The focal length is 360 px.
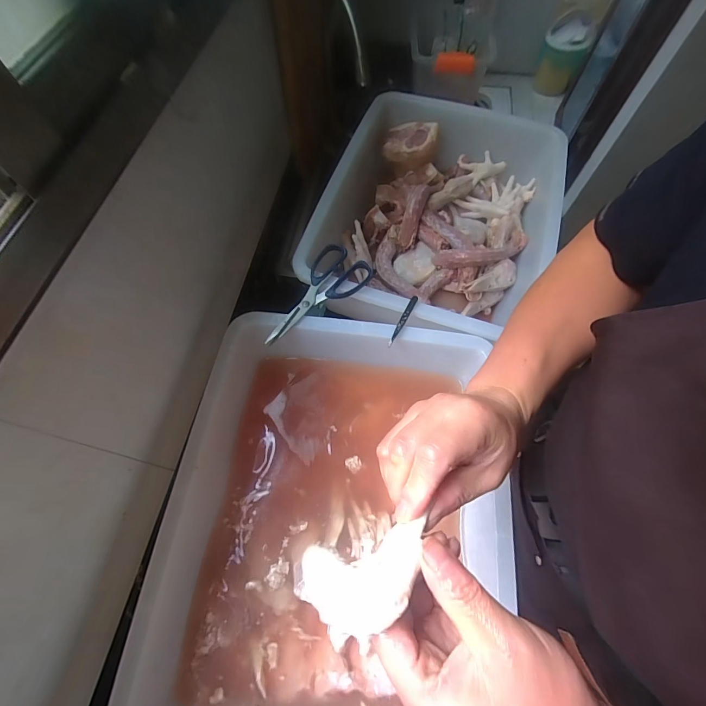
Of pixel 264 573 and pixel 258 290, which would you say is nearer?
pixel 264 573

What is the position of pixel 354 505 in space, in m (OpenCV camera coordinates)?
(0.002, 0.206, 0.483)

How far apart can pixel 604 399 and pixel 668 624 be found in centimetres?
12.0

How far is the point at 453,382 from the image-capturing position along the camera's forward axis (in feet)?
1.770

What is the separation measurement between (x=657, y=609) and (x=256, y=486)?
16.57 inches

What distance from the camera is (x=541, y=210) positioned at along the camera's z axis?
64.8 cm

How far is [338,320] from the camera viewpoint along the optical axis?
504 mm

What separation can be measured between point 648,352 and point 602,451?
0.065 meters

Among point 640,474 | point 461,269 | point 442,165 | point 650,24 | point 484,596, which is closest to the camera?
point 484,596

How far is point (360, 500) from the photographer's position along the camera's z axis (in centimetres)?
48.6

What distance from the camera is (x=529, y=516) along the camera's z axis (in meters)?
0.342

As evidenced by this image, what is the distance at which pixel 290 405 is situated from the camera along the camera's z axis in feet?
1.761

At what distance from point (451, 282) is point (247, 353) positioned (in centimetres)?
38.1

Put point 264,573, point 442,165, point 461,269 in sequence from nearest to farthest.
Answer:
point 264,573 < point 461,269 < point 442,165

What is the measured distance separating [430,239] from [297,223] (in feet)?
0.936

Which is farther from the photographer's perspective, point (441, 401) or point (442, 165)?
point (442, 165)

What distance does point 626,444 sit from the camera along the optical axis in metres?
0.212

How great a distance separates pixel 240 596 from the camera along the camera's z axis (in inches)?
16.96

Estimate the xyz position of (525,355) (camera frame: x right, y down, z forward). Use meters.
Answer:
(0.143, 0.002, 0.296)

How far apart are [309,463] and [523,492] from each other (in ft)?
0.911

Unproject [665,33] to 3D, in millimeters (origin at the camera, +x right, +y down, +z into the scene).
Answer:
(716, -732, 824)

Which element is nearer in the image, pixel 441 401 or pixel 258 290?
pixel 441 401

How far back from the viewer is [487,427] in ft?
0.725
